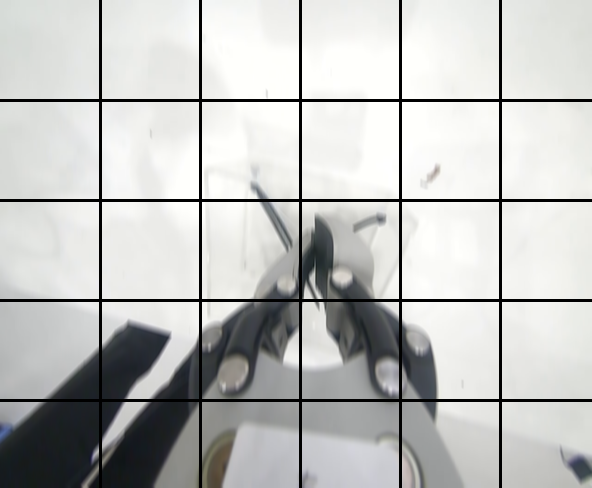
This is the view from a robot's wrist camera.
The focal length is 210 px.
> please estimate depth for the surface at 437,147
0.107m
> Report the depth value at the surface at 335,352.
0.187m
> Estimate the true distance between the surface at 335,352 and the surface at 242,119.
0.198m
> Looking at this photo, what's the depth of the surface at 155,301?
0.191m
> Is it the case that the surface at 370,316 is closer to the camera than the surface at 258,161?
Yep
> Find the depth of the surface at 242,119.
0.115m
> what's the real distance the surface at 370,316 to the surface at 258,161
0.103m
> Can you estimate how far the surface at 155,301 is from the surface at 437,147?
0.253m
